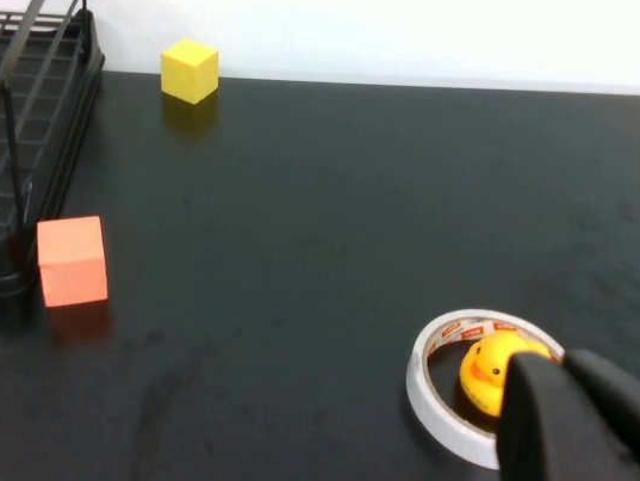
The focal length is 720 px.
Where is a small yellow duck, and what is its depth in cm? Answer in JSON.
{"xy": [486, 361], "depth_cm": 39.8}
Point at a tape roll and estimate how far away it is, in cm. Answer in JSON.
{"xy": [473, 444], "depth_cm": 37.7}
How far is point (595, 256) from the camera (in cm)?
52.5
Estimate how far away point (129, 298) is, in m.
0.442
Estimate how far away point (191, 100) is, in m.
0.620
